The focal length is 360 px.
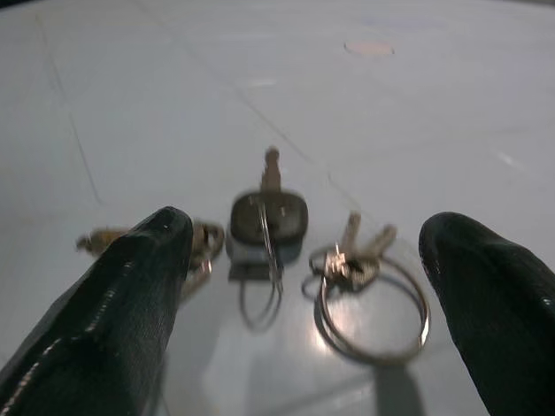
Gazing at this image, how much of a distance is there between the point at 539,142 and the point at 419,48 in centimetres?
17.3

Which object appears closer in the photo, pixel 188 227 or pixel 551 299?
pixel 551 299

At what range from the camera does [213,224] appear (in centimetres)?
15.6

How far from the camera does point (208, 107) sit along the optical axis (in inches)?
9.33

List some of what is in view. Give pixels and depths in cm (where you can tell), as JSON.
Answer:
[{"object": "black-headed key", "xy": [267, 219], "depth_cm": 14.7}, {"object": "metal ring", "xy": [373, 304]}]

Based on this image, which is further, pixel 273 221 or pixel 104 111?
pixel 104 111

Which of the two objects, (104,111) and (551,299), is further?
(104,111)

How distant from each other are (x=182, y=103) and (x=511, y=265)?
0.217 m

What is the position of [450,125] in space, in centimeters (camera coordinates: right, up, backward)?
(11.5, 5.5, -23.9)

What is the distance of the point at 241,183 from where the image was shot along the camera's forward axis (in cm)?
17.9

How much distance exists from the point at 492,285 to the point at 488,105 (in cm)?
24.2

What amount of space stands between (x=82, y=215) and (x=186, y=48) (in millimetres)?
217

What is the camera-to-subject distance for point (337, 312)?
5.07 inches

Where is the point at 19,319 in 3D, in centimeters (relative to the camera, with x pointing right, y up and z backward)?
(-8.5, -3.7, -11.9)

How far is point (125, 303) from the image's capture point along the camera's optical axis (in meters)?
0.063

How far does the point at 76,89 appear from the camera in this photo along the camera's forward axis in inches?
9.61

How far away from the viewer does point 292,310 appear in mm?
129

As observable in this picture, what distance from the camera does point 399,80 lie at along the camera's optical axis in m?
0.290
